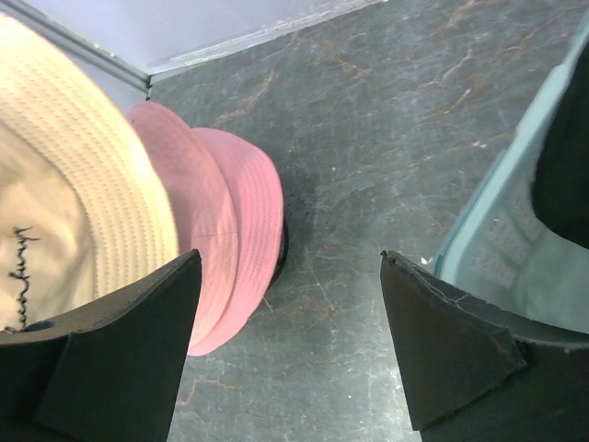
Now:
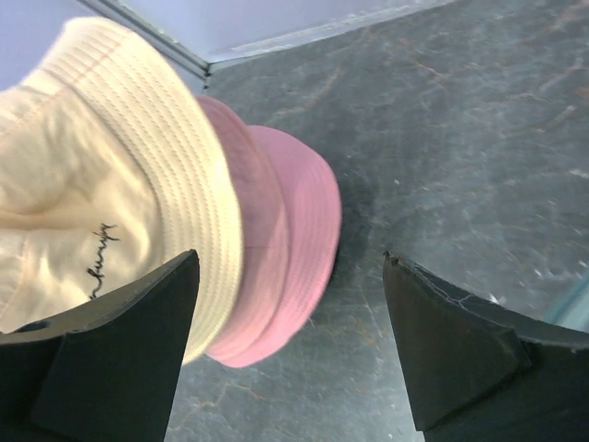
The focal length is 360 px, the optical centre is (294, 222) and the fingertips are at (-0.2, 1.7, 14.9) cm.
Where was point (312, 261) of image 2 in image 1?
[261, 244]
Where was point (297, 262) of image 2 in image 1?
[247, 246]
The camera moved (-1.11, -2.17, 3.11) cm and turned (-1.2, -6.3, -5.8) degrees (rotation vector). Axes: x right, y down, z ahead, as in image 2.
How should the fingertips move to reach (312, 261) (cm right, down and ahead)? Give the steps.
In image 1: (261, 244)
Lens distortion: small
Without the rotation = (261, 244) rotated by (1.2, 6.3, 5.8) degrees = (299, 235)
Parallax in y = 235 - 261 = -26 px
Pixels from centre = 235 - 222 = 13 px
Depth = (focal length × move down - pixels from centre × move ahead) / parallax = (360 × (-2.17) - 13 × 3.11) / (-26) = (-781.2 - 40.43) / (-26) = -821.63 / (-26) = 31.6 cm
Right of the camera = (x - centre x) × depth / focal length = (312 - 294) × 31.6 / 360 = 1.6 cm
Down from the camera = (y - centre y) × depth / focal length = (261 - 222) × 31.6 / 360 = 3.4 cm
From the fingertips = (right, down, depth) - fingertips = (1.6, 3.4, 31.6) - (-0.2, 1.7, 14.9) = (1.8, 1.7, 16.7) cm
Would closing now pinch that exact spot? no
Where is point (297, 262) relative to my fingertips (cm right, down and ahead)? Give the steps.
In image 1: (247, 246)
Lens distortion: small
Without the rotation = (247, 246) rotated by (1.2, 6.3, 5.8) degrees = (285, 235)
Parallax in y = 235 - 262 = -27 px
Pixels from centre = 235 - 222 = 13 px
Depth = (focal length × move down - pixels from centre × move ahead) / parallax = (360 × (-2.17) - 13 × 3.11) / (-27) = (-781.2 - 40.43) / (-27) = -821.63 / (-27) = 30.4 cm
Right of the camera = (x - centre x) × depth / focal length = (297 - 294) × 30.4 / 360 = 0.3 cm
Down from the camera = (y - centre y) × depth / focal length = (262 - 222) × 30.4 / 360 = 3.4 cm
From the fingertips = (right, down, depth) - fingertips = (0.3, 3.4, 30.4) - (-0.2, 1.7, 14.9) = (0.5, 1.7, 15.5) cm
Would closing now pinch that exact spot? no
